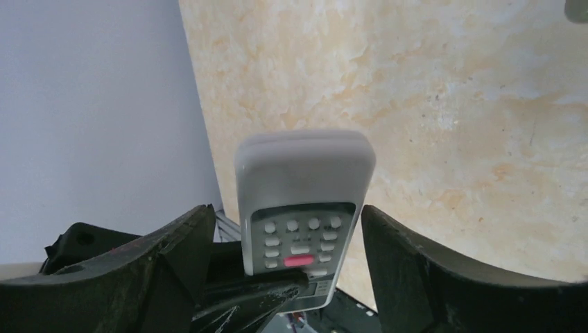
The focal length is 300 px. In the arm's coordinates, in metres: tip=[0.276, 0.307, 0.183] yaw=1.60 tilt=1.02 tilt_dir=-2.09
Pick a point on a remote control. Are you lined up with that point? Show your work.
Remote control: pixel (306, 188)
Spot straight below the gripper: (457, 146)
Offset right in the image ≈ 0.026 m (measured in the arm's xy plane; from this camera angle, the point appears left of the landing spot)
Offset up in the image ≈ 0.025 m (measured in the arm's xy plane; from this camera angle, the point appears below the landing spot)
Image right, in the arm's axes = (cos(yaw), sin(yaw)) = (cos(1.60), sin(1.60)) = (-0.029, 1.000)
Image up, in the arm's axes = (-sin(yaw), cos(yaw)) = (-1.000, -0.029)
Move = offset right × image right + offset up × image up = 0.026 × (-0.029, 1.000) + 0.025 × (-1.000, -0.029) = (-0.026, 0.025) m
Target = tip + move = (0.276, 0.307) + (-0.026, 0.025) = (0.250, 0.332) m
Distance to move = √((-0.026)² + 0.025²) = 0.036 m
Lined up (within 0.02 m)? 0.036 ≥ 0.02, so no
